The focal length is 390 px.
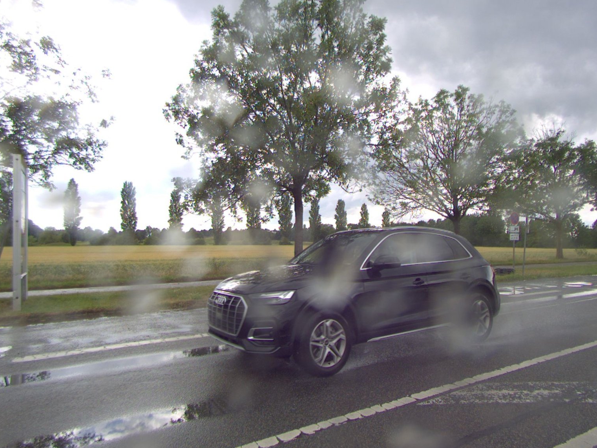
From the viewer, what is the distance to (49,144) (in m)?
14.3

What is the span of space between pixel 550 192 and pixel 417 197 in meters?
13.3

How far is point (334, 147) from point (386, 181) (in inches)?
448

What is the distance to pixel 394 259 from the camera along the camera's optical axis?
536cm

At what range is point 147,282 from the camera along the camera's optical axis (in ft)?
47.0

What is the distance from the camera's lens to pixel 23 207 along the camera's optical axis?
946 centimetres

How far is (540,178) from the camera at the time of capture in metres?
34.2

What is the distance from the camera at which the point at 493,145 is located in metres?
23.7

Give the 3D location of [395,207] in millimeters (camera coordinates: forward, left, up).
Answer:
(28320, -6930, 1145)

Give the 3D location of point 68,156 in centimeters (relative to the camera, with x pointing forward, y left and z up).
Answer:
(1442, 890, 250)

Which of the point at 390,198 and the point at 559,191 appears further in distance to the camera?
the point at 559,191

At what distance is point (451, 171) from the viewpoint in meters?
24.6

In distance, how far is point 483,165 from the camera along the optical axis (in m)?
28.0

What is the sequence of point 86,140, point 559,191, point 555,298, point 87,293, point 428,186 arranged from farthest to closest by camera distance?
point 559,191 → point 428,186 → point 86,140 → point 87,293 → point 555,298

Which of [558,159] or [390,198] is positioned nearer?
[390,198]

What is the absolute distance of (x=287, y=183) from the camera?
68.1ft

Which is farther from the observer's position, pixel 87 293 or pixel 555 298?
pixel 87 293

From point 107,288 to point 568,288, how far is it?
1185 cm

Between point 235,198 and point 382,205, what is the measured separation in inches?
415

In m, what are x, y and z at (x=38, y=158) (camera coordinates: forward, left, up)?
(16.77, 11.76, 2.83)

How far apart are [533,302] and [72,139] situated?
47.5 feet

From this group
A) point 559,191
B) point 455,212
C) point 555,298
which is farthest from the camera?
point 559,191

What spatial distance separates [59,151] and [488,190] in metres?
25.8
